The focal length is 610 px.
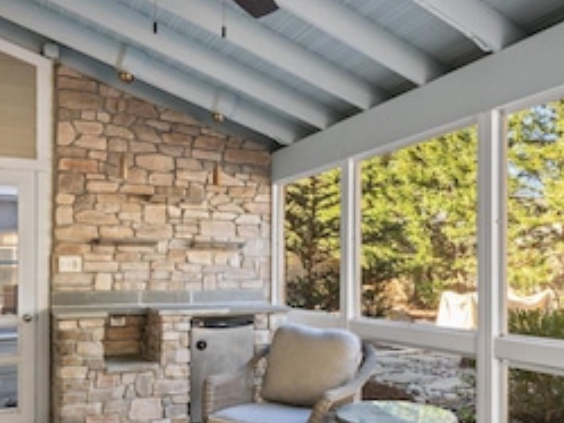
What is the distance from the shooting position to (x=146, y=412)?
457cm

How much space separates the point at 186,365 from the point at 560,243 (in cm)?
295

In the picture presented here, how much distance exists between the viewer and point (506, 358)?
3043 mm

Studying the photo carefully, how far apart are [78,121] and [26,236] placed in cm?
102

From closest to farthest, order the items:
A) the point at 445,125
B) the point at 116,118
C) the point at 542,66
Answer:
the point at 542,66
the point at 445,125
the point at 116,118

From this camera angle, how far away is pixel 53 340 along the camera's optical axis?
192 inches

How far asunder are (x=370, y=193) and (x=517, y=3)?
180 centimetres

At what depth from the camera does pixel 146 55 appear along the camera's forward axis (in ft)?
16.0

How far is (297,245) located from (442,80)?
2.34m

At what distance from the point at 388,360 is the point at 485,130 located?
1722 millimetres

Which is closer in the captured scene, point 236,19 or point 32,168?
point 236,19

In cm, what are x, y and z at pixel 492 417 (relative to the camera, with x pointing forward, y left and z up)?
(308, -112, -110)

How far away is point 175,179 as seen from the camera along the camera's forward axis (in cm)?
553

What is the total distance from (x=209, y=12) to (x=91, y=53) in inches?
49.7

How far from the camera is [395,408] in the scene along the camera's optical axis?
312 cm

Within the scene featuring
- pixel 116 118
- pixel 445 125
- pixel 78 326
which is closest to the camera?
pixel 445 125

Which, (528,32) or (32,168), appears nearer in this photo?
(528,32)

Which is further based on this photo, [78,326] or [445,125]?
[78,326]

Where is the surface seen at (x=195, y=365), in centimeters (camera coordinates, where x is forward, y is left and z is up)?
(475, 67, -123)

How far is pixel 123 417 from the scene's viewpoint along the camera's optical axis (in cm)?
449

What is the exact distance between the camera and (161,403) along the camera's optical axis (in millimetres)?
4621

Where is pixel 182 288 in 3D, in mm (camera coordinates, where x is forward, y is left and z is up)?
(5465, 876, -710)

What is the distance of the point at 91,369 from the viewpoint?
14.7 ft
